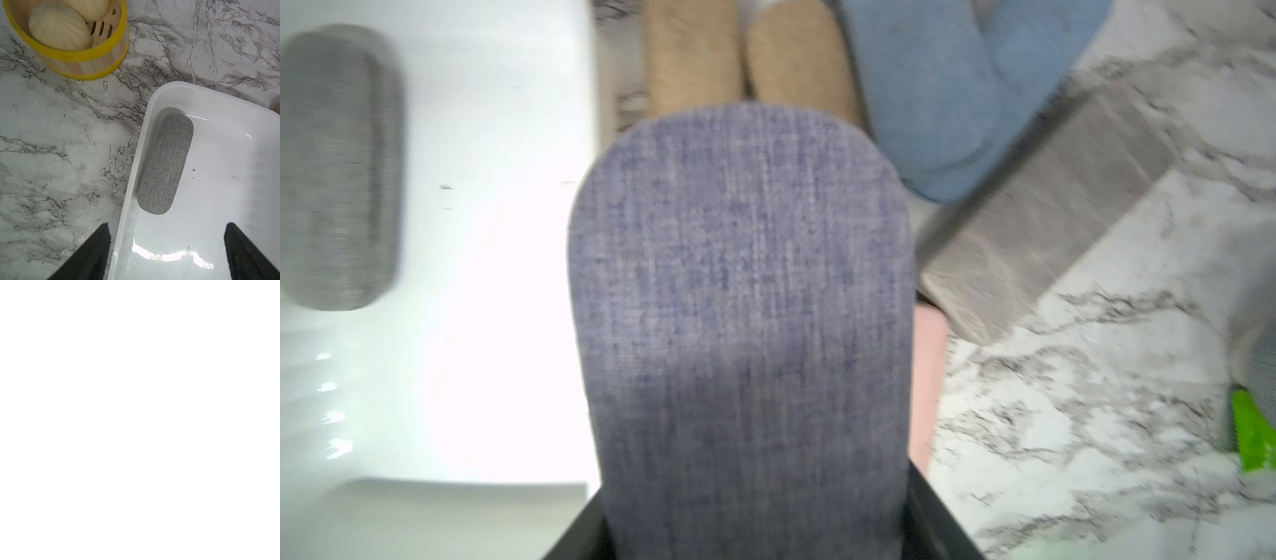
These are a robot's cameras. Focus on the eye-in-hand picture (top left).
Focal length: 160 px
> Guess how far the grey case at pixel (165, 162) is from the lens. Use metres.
0.246 m
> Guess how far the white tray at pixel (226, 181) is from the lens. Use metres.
0.299 m
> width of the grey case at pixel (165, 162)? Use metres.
0.056 m
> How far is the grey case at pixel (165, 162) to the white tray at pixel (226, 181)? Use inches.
5.3 in
